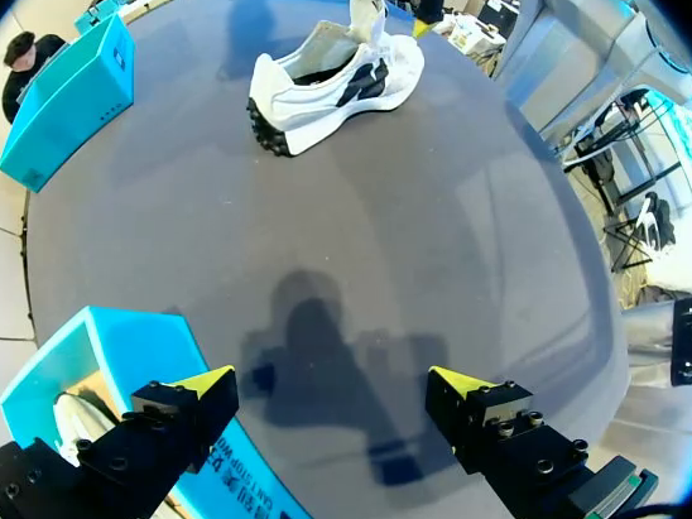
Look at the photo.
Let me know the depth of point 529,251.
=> Approximately 309 mm.
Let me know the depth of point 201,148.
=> Approximately 294 mm.
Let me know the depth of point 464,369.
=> Approximately 265 mm.
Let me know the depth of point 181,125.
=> Approximately 300 mm.
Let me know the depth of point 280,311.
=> Approximately 260 mm.
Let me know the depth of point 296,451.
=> Approximately 227 mm.
